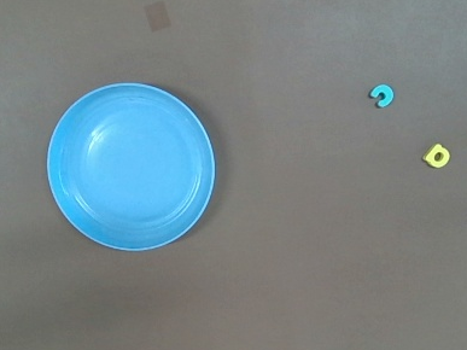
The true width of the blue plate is 200 millimeters.
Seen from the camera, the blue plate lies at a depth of 570 millimeters.
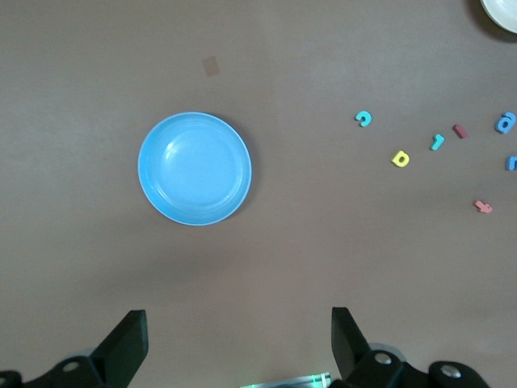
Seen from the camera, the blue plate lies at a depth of 563 millimeters.
